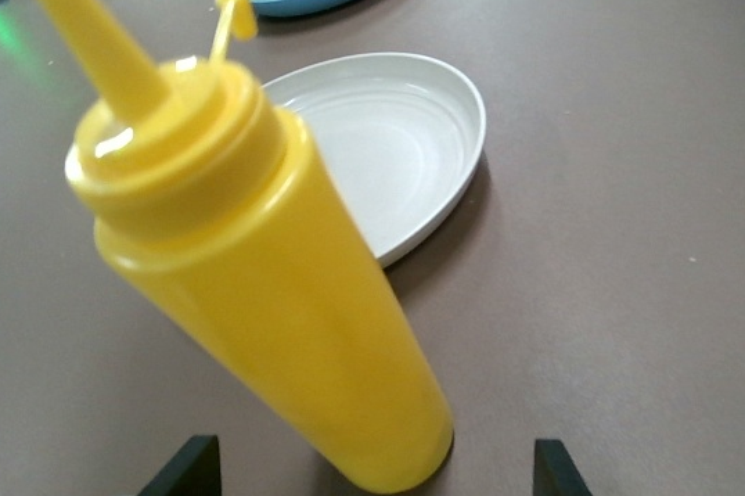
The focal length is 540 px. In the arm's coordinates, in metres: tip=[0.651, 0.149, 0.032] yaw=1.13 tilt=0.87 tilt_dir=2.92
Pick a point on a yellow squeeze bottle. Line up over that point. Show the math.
Yellow squeeze bottle: at (207, 187)
Spot straight below the gripper: (382, 450)
Error right in the image ~ 0.002 m
Error up in the image ~ 0.004 m
Image right, in the arm's axes = (cos(yaw), sin(yaw)) = (cos(1.13), sin(1.13)) = (0.427, 0.904)
Image up, in the arm's axes = (-sin(yaw), cos(yaw)) = (-0.904, 0.427)
Move = error right * image right + error up * image up = 0.002 * (0.427, 0.904) + 0.004 * (-0.904, 0.427) = (-0.003, 0.004) m
Goal = tip + move = (0.651, 0.149) + (-0.003, 0.004) = (0.648, 0.153) m
Length of the move = sqrt((-0.003)**2 + 0.004**2) = 0.005 m
Already lined up (within 0.02 m)? 0.005 < 0.02, so yes
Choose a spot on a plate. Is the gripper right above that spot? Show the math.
Plate: at (393, 118)
Spot straight below the gripper: (382, 450)
Error right in the image ~ -0.008 m (as if seen from straight overhead; perspective puts the point's pixel right of the landing spot)
Error up in the image ~ 0.221 m
Image right, in the arm's axes = (cos(yaw), sin(yaw)) = (cos(1.13), sin(1.13)) = (0.427, 0.904)
Image up, in the arm's axes = (-sin(yaw), cos(yaw)) = (-0.904, 0.427)
Move = error right * image right + error up * image up = -0.008 * (0.427, 0.904) + 0.221 * (-0.904, 0.427) = (-0.203, 0.087) m
Goal = tip + move = (0.651, 0.149) + (-0.203, 0.087) = (0.448, 0.236) m
Length of the move = sqrt((-0.203)**2 + 0.087**2) = 0.221 m
Lined up (within 0.02 m)? 0.221 >= 0.02, so no
